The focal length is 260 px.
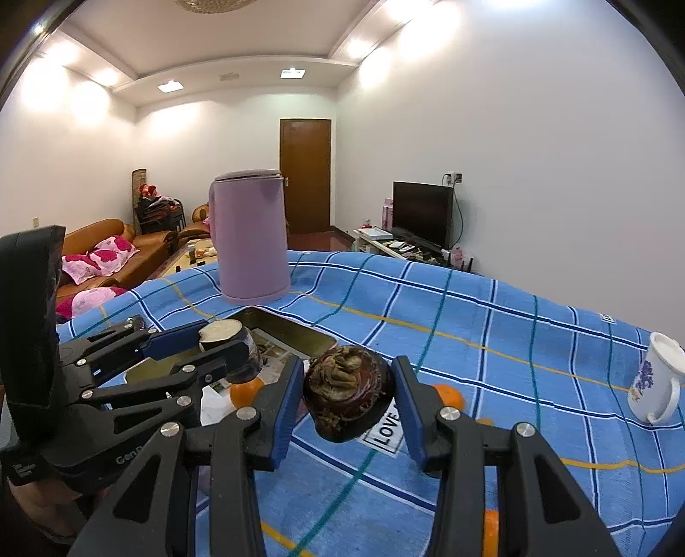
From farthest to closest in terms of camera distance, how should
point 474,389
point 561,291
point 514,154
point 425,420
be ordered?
point 514,154, point 561,291, point 474,389, point 425,420

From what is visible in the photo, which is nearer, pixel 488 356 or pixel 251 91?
pixel 488 356

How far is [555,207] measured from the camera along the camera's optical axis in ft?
3.227

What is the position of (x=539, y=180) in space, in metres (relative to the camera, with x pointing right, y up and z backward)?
(1.054, 0.620, -1.037)

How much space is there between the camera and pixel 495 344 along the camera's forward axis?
331 millimetres

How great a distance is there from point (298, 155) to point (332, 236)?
155.3 centimetres

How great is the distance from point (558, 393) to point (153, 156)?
515.7 cm

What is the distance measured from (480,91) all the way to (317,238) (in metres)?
3.320

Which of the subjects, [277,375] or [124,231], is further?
[124,231]

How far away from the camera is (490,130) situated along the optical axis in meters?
1.248

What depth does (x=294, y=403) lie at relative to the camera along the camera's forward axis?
3.67 inches

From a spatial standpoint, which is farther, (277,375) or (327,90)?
(327,90)

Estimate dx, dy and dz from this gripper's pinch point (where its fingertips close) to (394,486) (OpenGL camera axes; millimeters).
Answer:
(38, -113, -34)

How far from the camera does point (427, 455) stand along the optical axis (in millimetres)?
61

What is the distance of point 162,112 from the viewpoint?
9.293ft

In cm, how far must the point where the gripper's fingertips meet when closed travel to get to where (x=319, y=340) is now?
16.8

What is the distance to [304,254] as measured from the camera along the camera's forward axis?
568 mm

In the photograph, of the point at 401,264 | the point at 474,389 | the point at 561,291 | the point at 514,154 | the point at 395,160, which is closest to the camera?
the point at 474,389

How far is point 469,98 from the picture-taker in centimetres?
130.7

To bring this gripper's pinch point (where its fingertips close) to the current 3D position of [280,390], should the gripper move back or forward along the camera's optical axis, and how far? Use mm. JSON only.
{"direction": "back", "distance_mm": 40}

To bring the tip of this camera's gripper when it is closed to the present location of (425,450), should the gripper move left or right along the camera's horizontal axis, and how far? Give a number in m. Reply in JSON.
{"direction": "right", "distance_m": 0.022}

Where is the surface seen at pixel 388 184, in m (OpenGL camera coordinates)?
(0.469, 1.183, -2.634)

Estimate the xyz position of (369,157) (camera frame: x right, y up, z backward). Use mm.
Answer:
(301, 1708, -2937)

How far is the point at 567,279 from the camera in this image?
0.984m

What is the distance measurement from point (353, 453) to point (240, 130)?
4.700m

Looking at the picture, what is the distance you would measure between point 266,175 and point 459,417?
0.419 meters
